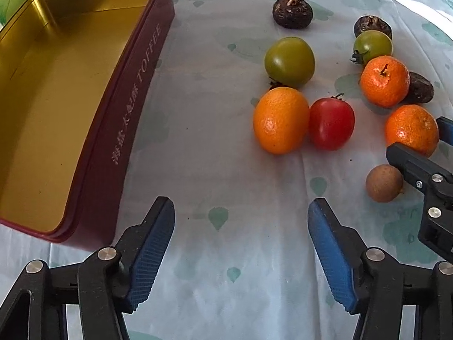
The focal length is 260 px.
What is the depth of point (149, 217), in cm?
9.6
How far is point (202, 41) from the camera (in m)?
0.220
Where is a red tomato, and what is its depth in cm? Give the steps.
Position in the image: (333, 118)
Opposite edges: (330, 150), (333, 97)
Size in the image = √((333 − 330)² + (150 − 97)²) = 53 px
Real size ≈ 3.4 cm
Distance from the camera = focal length × real size ÷ size in the image = 260 × 3.4 ÷ 53 = 16.7 cm
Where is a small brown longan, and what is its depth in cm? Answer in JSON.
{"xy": [385, 180], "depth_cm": 14.0}
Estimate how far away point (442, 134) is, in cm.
15.9
